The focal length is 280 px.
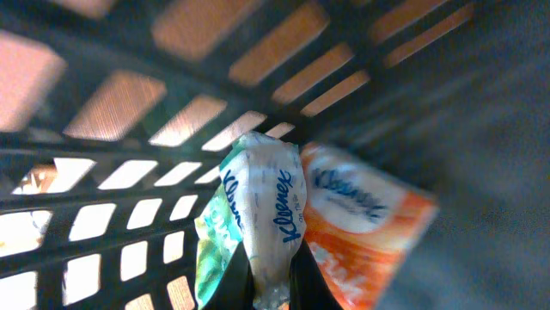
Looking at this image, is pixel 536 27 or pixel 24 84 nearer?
pixel 24 84

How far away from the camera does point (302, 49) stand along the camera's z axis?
0.076 meters

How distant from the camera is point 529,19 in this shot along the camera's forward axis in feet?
0.317

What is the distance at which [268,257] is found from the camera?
0.254ft

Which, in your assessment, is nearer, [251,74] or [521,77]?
[251,74]

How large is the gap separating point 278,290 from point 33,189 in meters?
0.078

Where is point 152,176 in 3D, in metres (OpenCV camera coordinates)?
(-0.049, 0.008, 0.111)

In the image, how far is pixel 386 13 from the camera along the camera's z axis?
0.250 ft

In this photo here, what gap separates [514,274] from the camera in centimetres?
10.5

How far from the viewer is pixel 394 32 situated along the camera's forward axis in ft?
0.282

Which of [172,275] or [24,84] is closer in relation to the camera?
[24,84]

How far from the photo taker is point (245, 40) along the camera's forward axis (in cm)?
6.4

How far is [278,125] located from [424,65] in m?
0.063

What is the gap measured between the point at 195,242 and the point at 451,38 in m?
0.160

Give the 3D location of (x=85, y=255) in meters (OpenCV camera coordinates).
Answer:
(-0.081, 0.042, 0.117)

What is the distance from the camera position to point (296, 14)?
6.3 centimetres
